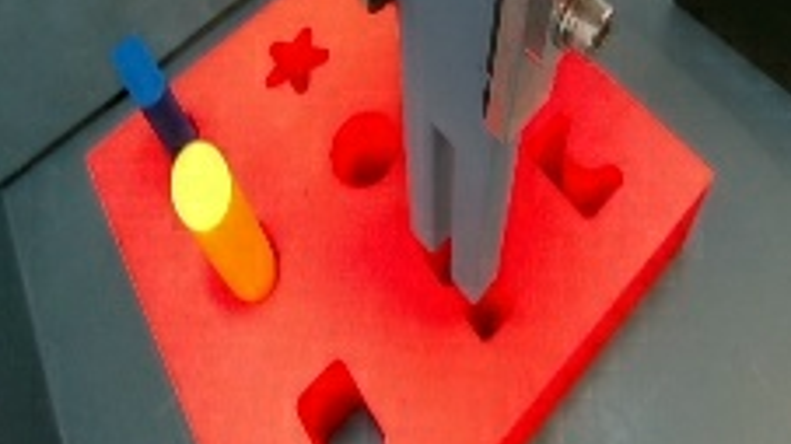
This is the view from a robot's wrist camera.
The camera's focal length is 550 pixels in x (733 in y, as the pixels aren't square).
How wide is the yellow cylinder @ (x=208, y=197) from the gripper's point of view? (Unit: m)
0.023 metres.
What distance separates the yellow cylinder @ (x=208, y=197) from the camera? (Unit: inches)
8.5 inches.
